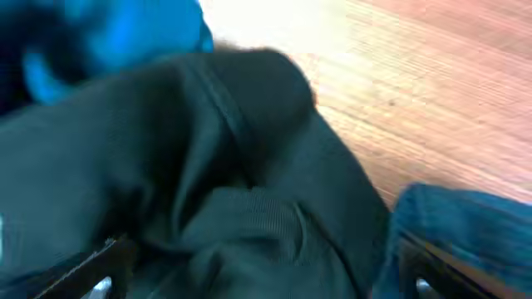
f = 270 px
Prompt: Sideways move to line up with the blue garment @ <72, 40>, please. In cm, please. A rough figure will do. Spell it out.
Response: eight centimetres left

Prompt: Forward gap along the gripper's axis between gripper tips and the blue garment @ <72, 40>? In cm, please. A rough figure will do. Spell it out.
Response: four centimetres

